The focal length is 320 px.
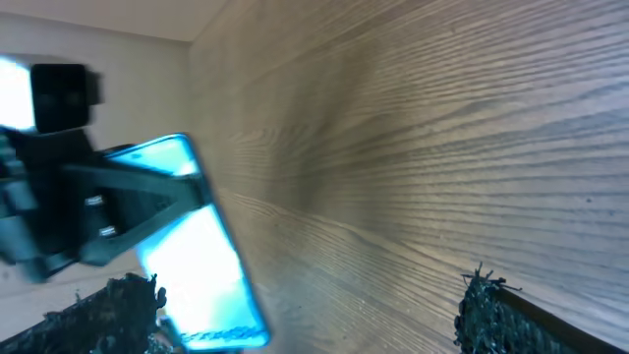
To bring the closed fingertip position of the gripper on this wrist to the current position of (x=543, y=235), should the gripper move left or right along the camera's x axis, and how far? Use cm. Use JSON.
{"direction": "right", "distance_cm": 14.8}

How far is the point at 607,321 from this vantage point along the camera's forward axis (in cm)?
17.9

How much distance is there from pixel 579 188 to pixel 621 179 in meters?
0.019

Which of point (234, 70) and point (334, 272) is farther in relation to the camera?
point (234, 70)

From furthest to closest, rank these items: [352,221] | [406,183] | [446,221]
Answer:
[352,221]
[406,183]
[446,221]

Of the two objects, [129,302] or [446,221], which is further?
[446,221]

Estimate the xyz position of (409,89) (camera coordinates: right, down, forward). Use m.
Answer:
(0.085, -0.075, 0.278)

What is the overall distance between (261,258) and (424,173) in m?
0.397

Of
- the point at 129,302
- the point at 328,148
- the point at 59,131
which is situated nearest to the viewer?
the point at 129,302

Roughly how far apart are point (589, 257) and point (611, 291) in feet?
0.064

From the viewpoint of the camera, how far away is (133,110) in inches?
33.66

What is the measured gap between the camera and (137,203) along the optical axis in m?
0.200

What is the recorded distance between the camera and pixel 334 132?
1.217 feet

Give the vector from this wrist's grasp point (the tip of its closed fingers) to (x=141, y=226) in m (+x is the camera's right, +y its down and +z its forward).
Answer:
(-0.105, -0.003, 0.100)

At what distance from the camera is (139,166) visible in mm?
196

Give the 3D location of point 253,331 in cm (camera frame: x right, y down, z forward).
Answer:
(-4.0, 10.7, 21.8)

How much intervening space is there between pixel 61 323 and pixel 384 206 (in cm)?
28.0

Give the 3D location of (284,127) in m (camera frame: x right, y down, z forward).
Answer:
(-0.040, -0.071, 0.470)

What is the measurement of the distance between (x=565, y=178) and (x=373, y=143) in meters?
0.163

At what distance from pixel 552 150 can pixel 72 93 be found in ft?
0.978

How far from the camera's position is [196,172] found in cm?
18.9

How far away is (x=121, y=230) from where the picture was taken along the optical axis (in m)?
0.201

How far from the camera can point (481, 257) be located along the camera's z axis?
0.237m

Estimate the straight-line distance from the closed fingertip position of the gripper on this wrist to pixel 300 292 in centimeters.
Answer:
40.7

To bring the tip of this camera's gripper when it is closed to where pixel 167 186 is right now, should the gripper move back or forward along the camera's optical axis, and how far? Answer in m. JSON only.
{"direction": "forward", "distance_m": 0.094}

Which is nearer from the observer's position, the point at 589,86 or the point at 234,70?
the point at 589,86

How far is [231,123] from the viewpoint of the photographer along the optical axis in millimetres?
660
